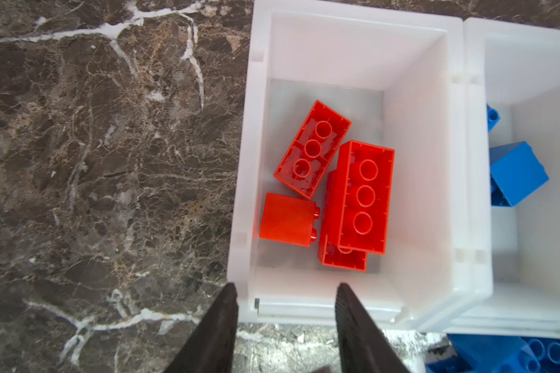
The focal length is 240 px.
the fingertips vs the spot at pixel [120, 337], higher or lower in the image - higher
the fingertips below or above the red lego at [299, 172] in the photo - below
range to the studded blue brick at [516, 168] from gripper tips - 19.4 cm
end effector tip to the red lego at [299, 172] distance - 9.7 cm
